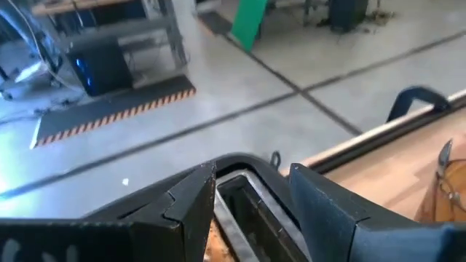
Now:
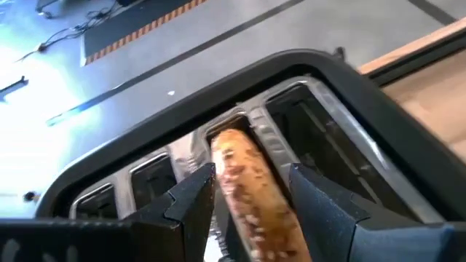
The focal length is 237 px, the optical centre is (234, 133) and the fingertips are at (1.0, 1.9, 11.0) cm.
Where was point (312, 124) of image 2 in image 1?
[250, 205]
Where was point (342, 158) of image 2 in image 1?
[276, 236]
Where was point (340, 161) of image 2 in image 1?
[275, 239]
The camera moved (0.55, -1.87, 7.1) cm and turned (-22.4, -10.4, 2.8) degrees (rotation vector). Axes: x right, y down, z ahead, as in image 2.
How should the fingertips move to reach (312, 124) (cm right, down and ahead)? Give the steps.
Same point in image 1: (250, 205)
Lens distortion: small
With the camera's turn undone = (250, 205) rotated by (22.4, 10.4, -2.8) degrees = (295, 109)
Parallax in x = 295 - 312 = -17 px
Pixels from centre = 295 - 234 = 61 px
Depth = (focal length * move right - pixels from centre * move ahead) / parallax = (237 * 0.55 - 61 * 7.1) / (-17) = (130.35 - 433.1) / (-17) = -302.75 / (-17) = 17.8 cm
Right of the camera = (x - centre x) * depth / focal length = (312 - 234) * 17.8 / 237 = 5.9 cm
Down from the camera = (y - centre y) * depth / focal length = (124 - 133) * 17.8 / 237 = -0.7 cm
From the fingertips = (right, down, depth) - fingertips = (5.9, -0.7, 17.8) - (1.0, 1.9, 11.0) = (4.9, -2.6, 6.8) cm
Between the fingers? no
